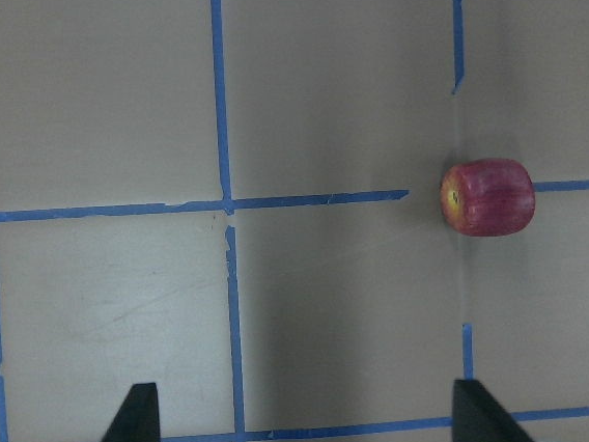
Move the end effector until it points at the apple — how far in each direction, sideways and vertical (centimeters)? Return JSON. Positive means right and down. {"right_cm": 18.1, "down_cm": -4.8}
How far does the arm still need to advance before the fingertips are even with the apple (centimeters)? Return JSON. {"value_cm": 27.4}
